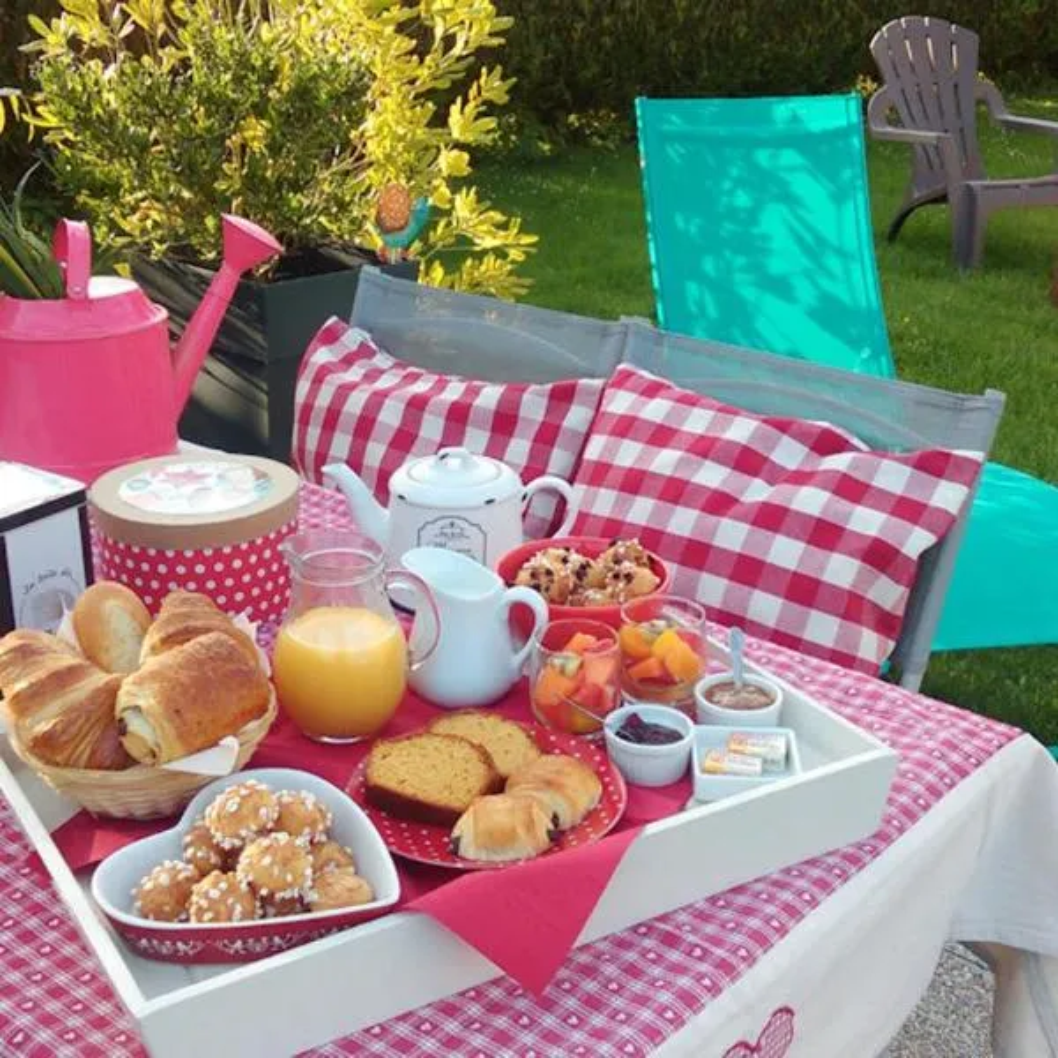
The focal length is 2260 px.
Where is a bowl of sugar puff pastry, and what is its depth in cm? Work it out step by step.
Location: (247, 873)
Opposite edges: (99, 905), (381, 841)
Apparent size = sqrt((381 - 99)^2 + (905 - 841)^2) = 289 px
Physical size ≈ 21.1 cm
Distance from the camera = focal length * physical size / apparent size = 2260 * 21.1 / 289 = 165.0 cm
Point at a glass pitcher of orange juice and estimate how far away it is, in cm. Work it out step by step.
Location: (344, 637)
Opposite edges: (342, 529), (344, 741)
Apparent size = sqrt((344 - 342)^2 + (741 - 529)^2) = 212 px
Physical size ≈ 17.7 cm
Distance from the camera = focal length * physical size / apparent size = 2260 * 17.7 / 212 = 188.7 cm
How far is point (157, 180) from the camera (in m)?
3.410
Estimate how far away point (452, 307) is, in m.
2.818
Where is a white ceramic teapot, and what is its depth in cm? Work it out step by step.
Location: (448, 505)
Opposite edges: (350, 503), (572, 506)
Apparent size = sqrt((572 - 350)^2 + (506 - 503)^2) = 222 px
Physical size ≈ 21.0 cm
Distance from the camera = focal length * physical size / apparent size = 2260 * 21.0 / 222 = 213.8 cm
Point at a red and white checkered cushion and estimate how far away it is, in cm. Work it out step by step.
Location: (771, 515)
Opposite edges: (588, 445), (916, 568)
Apparent size = sqrt((916 - 588)^2 + (568 - 445)^2) = 350 px
Physical size ≈ 36.6 cm
Distance from the camera = focal length * physical size / apparent size = 2260 * 36.6 / 350 = 236.3 cm
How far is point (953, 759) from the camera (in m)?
1.931
